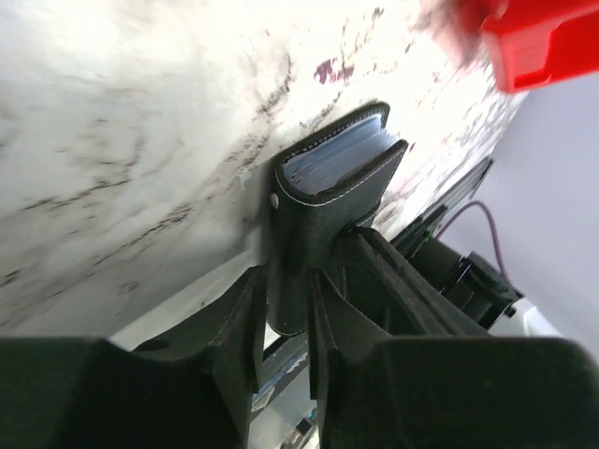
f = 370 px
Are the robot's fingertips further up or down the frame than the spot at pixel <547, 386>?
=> up
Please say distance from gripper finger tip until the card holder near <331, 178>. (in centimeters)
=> 4.3 cm
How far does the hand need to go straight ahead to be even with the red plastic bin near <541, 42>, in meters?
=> 0.107 m
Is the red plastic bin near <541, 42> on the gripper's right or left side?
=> right
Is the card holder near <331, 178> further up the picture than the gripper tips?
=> yes
